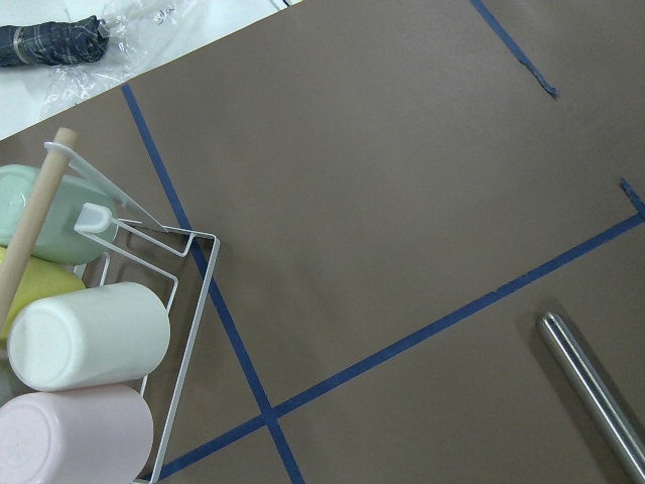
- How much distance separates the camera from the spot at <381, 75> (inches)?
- about 19.9 in
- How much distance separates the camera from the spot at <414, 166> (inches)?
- about 18.5 in
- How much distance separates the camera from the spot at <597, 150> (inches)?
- about 18.2 in
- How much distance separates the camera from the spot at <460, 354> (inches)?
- about 16.3 in
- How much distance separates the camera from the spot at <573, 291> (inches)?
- about 16.7 in
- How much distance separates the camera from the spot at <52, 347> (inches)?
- about 11.1 in
